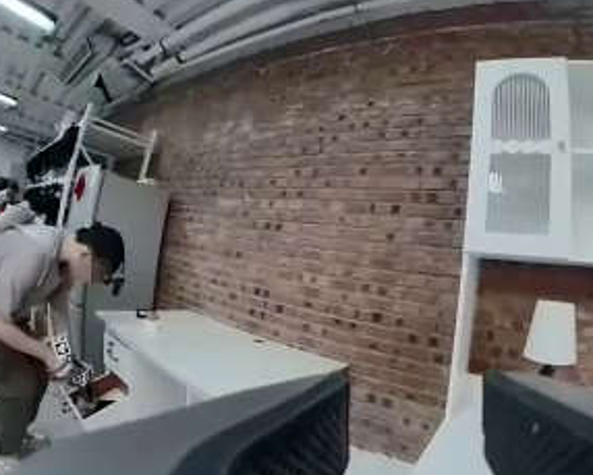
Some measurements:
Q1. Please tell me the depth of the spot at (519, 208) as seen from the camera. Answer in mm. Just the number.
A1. 700

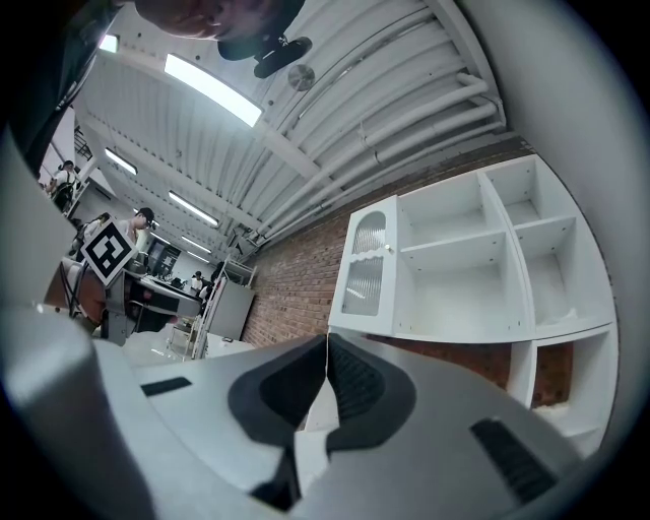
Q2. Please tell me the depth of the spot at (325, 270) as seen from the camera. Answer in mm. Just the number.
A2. 1376

